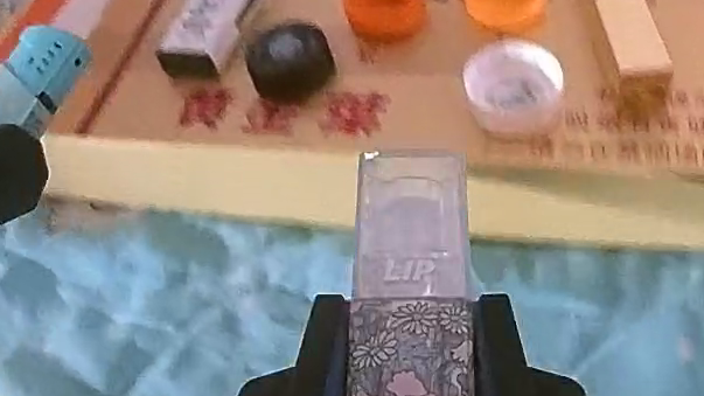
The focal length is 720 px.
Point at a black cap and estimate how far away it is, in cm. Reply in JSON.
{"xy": [290, 58], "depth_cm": 24.1}
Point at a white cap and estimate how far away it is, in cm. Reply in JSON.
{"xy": [515, 90], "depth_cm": 22.4}
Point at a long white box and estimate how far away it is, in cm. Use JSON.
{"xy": [221, 1], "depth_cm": 26.9}
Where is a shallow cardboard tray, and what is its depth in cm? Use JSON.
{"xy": [586, 212], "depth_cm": 18.0}
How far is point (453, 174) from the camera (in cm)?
12.5
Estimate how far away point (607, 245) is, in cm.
18.8
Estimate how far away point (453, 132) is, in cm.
22.5
